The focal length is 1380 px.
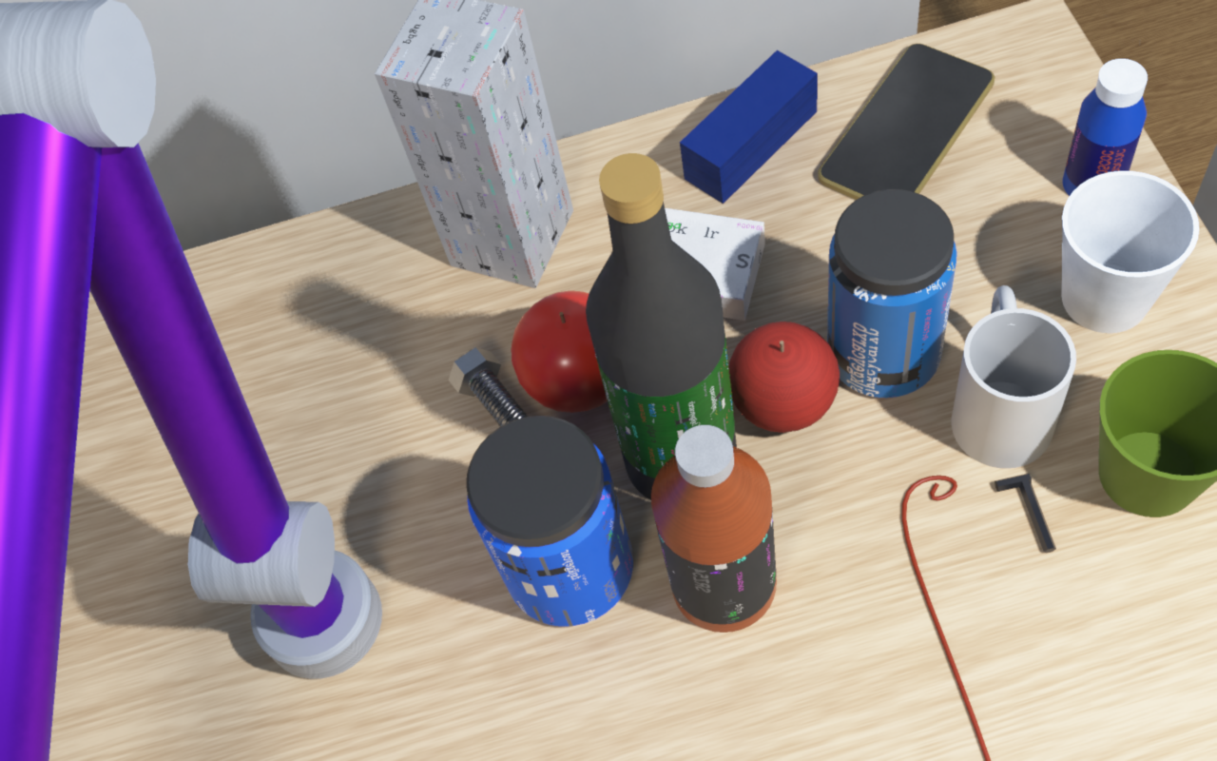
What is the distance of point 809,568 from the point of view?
0.878 metres

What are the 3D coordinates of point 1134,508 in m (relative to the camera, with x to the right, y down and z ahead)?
(0.327, 0.079, 0.859)

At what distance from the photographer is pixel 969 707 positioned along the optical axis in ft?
2.685

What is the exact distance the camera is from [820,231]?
1.005 m

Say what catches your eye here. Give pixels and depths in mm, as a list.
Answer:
- block (749, 126): 1005 mm
- jar (890, 291): 819 mm

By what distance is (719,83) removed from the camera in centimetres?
148.3

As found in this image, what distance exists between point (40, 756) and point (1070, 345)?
0.601m

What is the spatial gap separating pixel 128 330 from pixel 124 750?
1.166 feet

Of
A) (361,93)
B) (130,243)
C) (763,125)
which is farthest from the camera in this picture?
(361,93)

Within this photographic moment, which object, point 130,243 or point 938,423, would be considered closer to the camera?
point 130,243

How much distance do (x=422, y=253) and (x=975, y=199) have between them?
16.13 inches

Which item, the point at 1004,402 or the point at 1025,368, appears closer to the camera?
the point at 1004,402

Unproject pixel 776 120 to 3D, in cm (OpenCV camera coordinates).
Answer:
(12.3, -19.1, 101.6)

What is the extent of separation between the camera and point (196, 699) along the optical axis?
887 millimetres

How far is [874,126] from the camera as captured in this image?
103.6cm

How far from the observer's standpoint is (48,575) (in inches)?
22.67

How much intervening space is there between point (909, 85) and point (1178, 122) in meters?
1.008

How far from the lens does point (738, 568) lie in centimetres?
77.9
